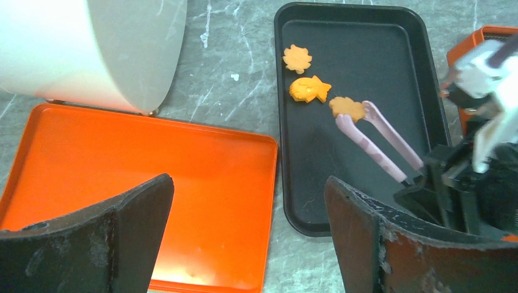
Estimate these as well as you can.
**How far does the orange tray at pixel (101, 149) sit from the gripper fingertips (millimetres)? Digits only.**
278

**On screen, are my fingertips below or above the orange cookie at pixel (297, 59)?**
below

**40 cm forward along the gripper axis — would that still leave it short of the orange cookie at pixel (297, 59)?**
no

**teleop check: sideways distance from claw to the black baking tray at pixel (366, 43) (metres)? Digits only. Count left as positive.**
-0.177

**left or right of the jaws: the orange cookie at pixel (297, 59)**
right

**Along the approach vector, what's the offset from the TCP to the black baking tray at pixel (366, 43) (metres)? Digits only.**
0.320

